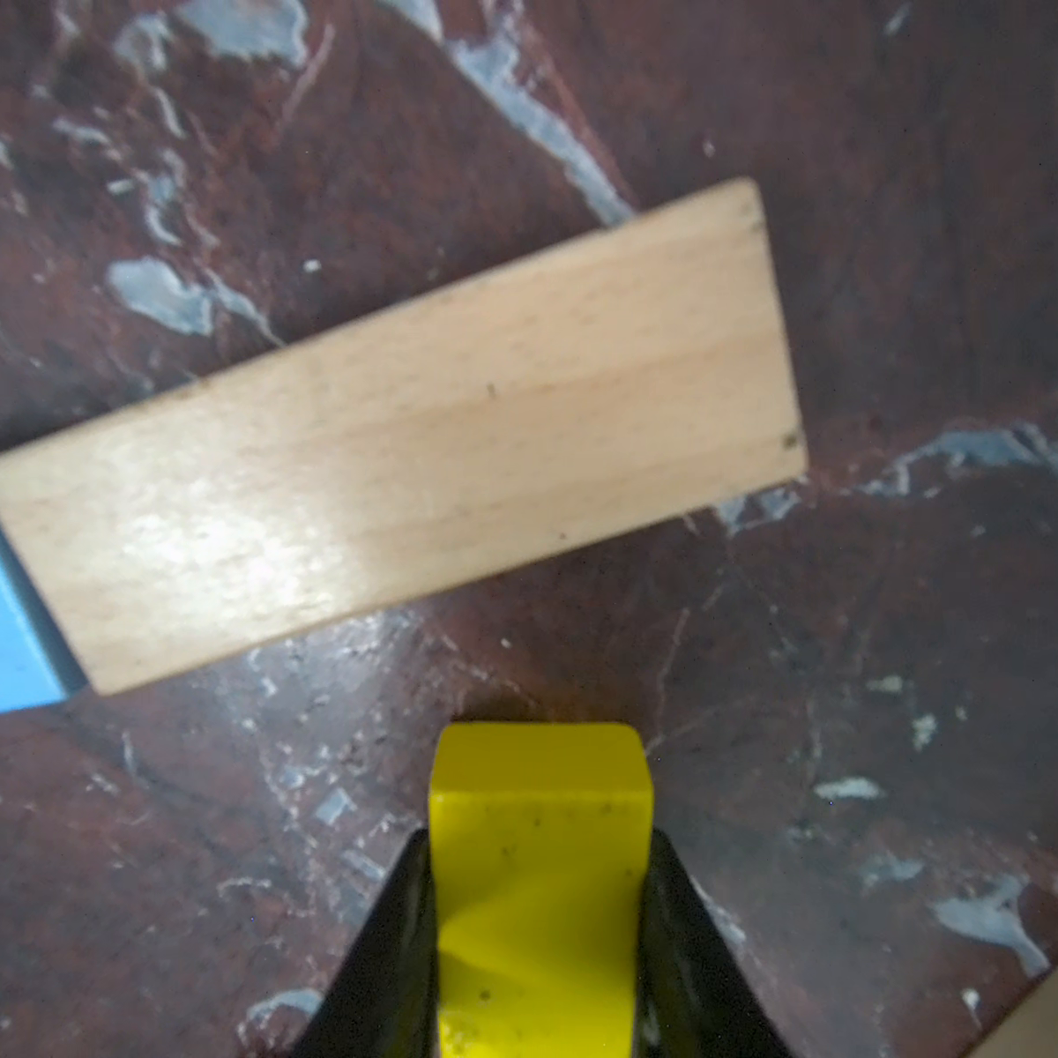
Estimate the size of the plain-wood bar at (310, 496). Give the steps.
Real span ≈ 8.9 cm
Opposite edges: (42, 596), (782, 321)
Apparent span = sqrt((782 - 42)^2 + (596 - 321)^2) = 789 px
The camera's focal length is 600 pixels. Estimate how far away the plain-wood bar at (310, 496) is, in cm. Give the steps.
Distance from the camera = focal length * real span / apparent span = 600 * 8.9 / 789 = 6.8 cm
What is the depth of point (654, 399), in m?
0.063
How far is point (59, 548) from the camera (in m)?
0.069
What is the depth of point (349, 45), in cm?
6.7
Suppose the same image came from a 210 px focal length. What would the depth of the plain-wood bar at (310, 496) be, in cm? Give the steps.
Distance from the camera = focal length * real span / apparent span = 210 * 8.9 / 789 = 2.4 cm
